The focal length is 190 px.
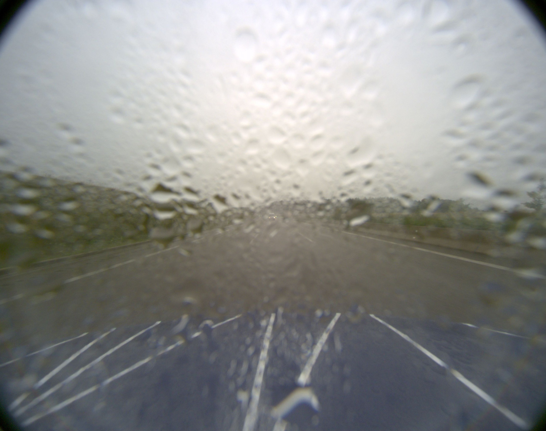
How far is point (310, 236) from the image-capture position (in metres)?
14.6

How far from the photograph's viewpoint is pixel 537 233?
5.82 meters

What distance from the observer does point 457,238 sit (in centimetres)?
750

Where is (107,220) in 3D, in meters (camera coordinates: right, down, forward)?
(-12.82, 0.22, 14.72)

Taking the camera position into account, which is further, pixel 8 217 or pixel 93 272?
pixel 8 217

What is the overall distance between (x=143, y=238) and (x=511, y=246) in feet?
68.2

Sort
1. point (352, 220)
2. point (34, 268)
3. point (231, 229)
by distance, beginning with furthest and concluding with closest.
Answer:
point (231, 229), point (352, 220), point (34, 268)

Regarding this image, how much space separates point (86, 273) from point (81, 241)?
7.76 meters

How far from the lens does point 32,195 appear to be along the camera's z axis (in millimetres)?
12521

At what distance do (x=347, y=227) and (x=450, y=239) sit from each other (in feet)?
34.5

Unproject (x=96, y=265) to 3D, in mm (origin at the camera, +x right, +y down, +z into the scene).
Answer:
(-6743, 1814, 7290)

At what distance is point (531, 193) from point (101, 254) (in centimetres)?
4326

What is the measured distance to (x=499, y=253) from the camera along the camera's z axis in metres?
6.07

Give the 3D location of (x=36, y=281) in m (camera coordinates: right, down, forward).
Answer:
(-6.83, 1.82, 5.52)

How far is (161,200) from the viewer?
28.9 metres

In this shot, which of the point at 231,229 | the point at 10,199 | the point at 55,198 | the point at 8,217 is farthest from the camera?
the point at 231,229

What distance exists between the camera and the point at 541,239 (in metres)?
5.62

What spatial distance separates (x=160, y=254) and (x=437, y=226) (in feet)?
42.4

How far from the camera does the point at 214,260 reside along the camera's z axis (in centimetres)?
749

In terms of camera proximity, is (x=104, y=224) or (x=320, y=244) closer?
(x=320, y=244)

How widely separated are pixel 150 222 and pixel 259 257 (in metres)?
15.9

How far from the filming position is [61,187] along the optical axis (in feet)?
50.0

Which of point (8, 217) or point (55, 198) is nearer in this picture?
point (8, 217)
